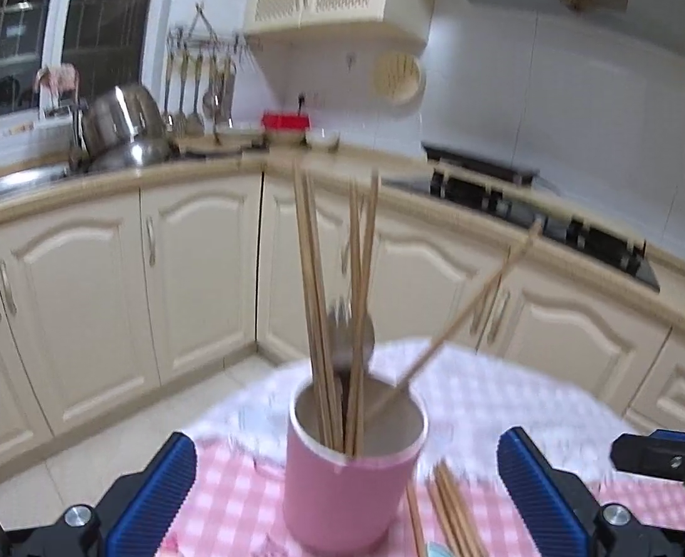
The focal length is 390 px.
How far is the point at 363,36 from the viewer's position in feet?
4.480

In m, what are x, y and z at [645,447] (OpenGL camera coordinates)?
(0.138, -0.071, -0.122)

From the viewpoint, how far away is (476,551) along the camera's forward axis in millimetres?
219

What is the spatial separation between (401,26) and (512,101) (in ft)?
1.545

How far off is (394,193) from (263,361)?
0.903 metres

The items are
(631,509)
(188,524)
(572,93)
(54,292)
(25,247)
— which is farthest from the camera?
(572,93)

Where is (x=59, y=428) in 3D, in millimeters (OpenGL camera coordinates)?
(-872, -423, -876)

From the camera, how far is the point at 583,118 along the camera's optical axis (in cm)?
104.4

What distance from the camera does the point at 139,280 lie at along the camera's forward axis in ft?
3.266

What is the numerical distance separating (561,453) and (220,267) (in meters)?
1.130

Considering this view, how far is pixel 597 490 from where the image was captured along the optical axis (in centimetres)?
27.3

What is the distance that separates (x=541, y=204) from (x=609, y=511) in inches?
37.08

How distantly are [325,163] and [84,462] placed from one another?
4.109 ft

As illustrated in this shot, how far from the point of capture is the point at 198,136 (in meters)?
1.553

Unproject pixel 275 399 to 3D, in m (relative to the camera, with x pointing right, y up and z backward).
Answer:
(-0.065, -0.115, -0.354)

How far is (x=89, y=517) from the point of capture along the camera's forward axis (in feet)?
0.186

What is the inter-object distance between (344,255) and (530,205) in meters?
0.526

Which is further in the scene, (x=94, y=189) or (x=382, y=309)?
(x=382, y=309)

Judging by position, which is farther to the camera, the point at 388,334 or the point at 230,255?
the point at 230,255

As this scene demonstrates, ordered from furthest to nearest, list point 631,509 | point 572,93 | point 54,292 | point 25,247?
point 572,93
point 54,292
point 25,247
point 631,509

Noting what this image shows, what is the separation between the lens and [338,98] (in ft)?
5.391

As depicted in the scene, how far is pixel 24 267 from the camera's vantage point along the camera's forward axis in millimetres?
697

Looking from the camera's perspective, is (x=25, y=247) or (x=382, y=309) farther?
(x=382, y=309)
